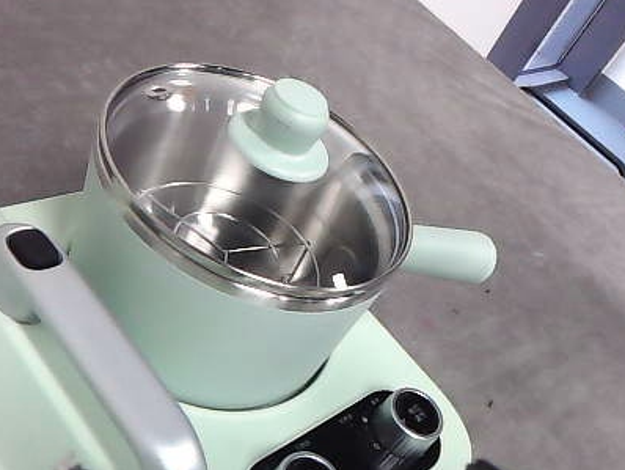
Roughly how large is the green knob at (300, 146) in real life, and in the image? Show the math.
True span ≈ 4.2 cm
Edge pixels: (263, 100), (323, 175)
Span in the image = √((323 − 263)² + (175 − 100)²) = 96 px
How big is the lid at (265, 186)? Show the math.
True span ≈ 15.4 cm
Edge pixels: (99, 138), (409, 229)
Span in the image = √((409 − 99)² + (229 − 138)²) = 323 px
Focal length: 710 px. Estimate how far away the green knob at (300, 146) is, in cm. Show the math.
Depth = focal length × true span ÷ span in the image = 710 × 4.2 ÷ 96 = 31.1 cm
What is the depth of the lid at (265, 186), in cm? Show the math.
Depth = focal length × true span ÷ span in the image = 710 × 15.4 ÷ 323 = 33.9 cm
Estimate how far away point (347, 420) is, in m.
0.378
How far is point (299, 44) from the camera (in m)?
0.767
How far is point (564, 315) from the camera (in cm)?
62.9
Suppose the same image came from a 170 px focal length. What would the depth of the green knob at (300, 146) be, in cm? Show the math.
Depth = focal length × true span ÷ span in the image = 170 × 4.2 ÷ 96 = 7.4 cm
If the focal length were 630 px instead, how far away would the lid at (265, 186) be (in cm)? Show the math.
Depth = focal length × true span ÷ span in the image = 630 × 15.4 ÷ 323 = 30.0 cm
